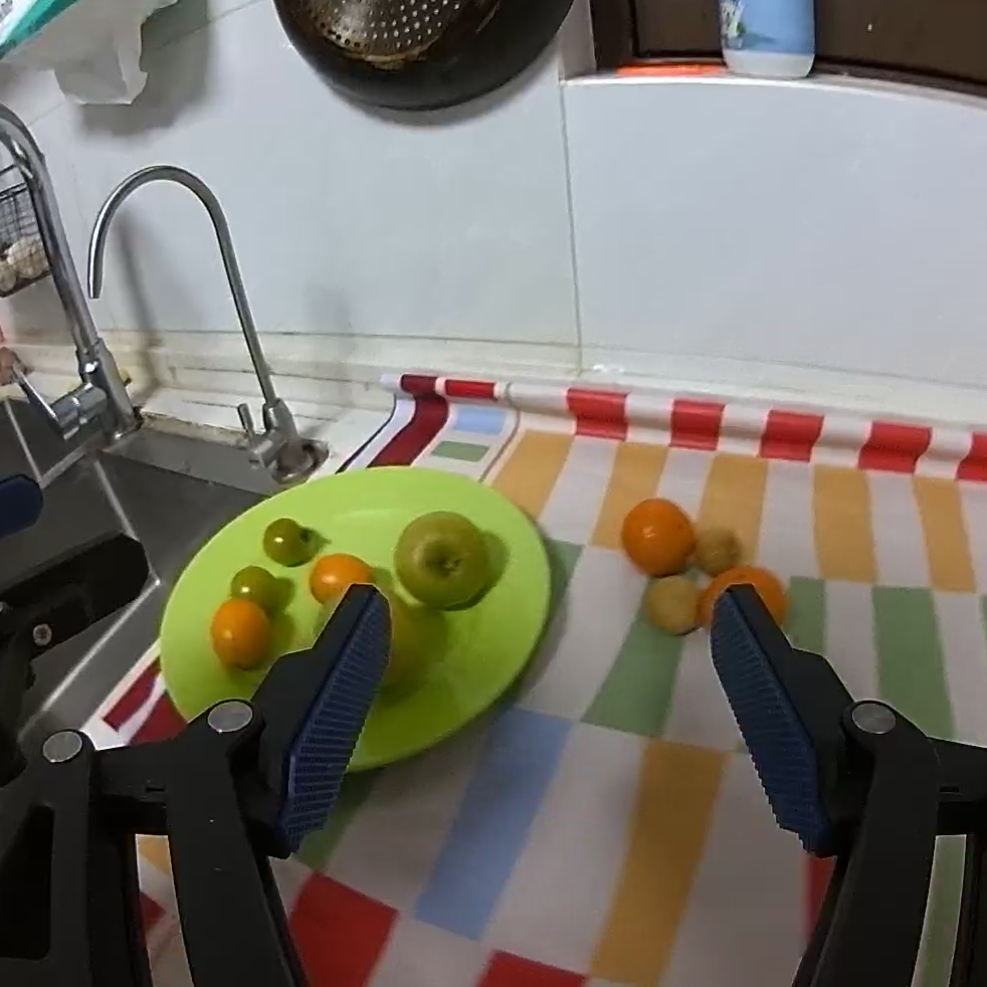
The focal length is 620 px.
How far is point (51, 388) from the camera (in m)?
0.677
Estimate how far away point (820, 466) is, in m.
0.398
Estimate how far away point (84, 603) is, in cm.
10.6
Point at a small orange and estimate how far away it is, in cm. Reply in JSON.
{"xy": [655, 531], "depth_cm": 31.7}
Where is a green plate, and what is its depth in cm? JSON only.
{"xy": [360, 513], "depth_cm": 38.3}
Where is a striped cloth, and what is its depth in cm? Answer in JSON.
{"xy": [583, 866], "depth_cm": 19.6}
